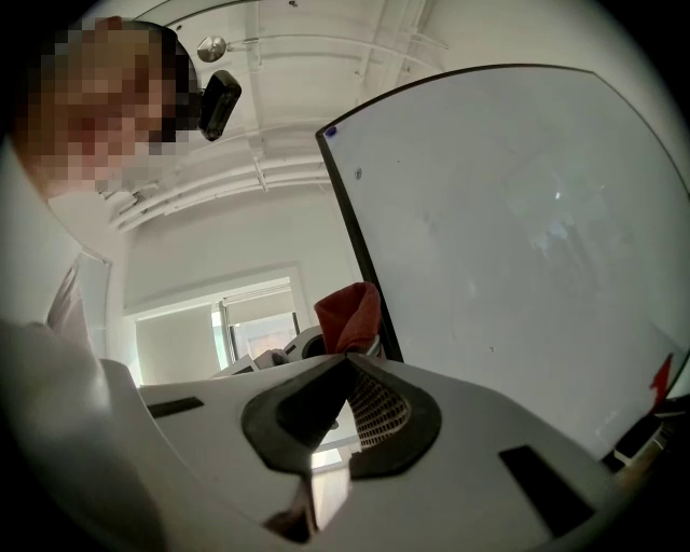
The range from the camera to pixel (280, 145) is 1.661 meters.
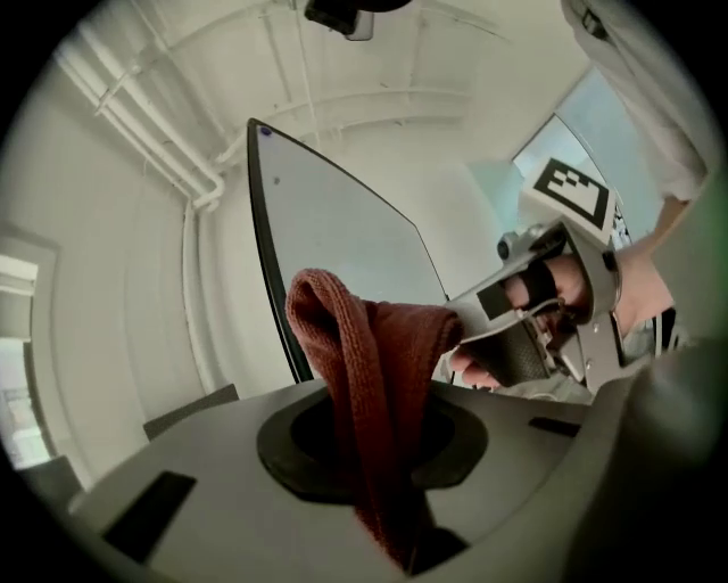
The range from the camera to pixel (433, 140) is 1.670 meters.
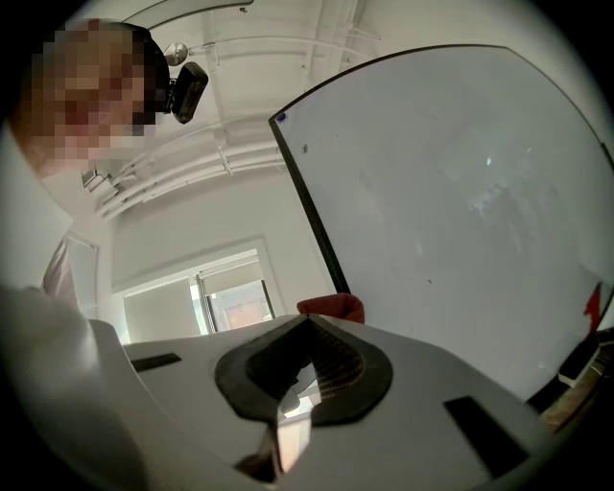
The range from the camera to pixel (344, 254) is 0.212 meters.
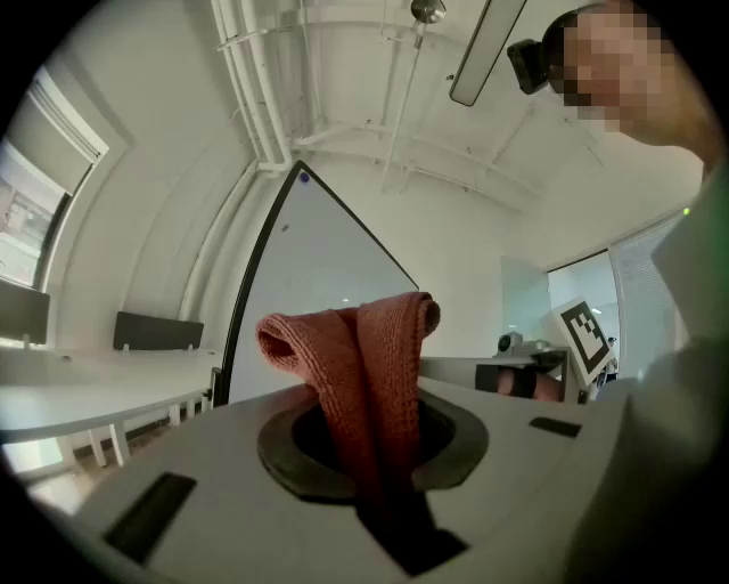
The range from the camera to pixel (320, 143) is 1.740 meters.
